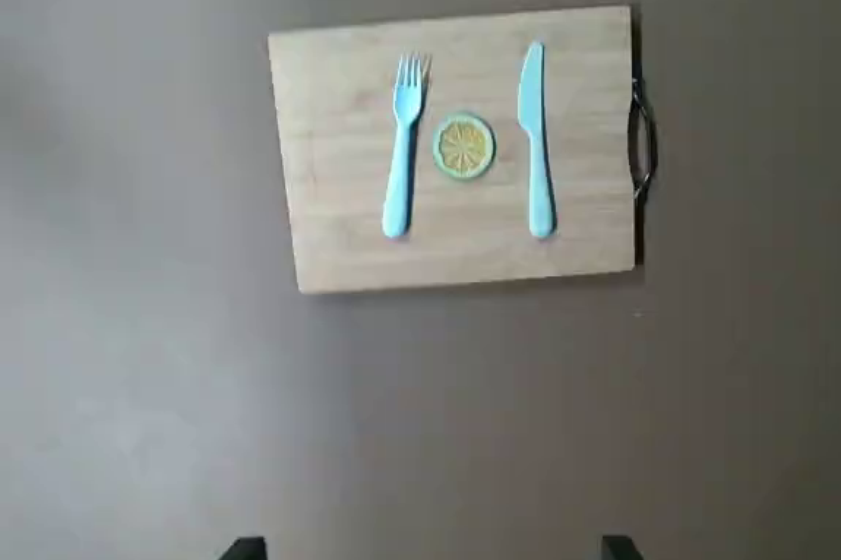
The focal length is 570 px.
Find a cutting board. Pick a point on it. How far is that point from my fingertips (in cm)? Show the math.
Where the fingertips would meet: at (438, 541), depth ~ 15.6 cm
Cutting board: at (332, 73), depth ~ 52.8 cm
Forward = object depth - fingertip depth = 52.8 - 15.6 = 37.2 cm
Right of the fingertips ~ -12.0 cm
Down from the fingertips ~ -30.8 cm
Distance = sqrt(forward**2 + right**2 + down**2) = sqrt(37.2**2 + (-12.0)**2 + (-30.8)**2) = 49.8 cm
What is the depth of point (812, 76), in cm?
52.5
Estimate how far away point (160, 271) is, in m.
0.58
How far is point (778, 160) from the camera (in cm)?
54.0
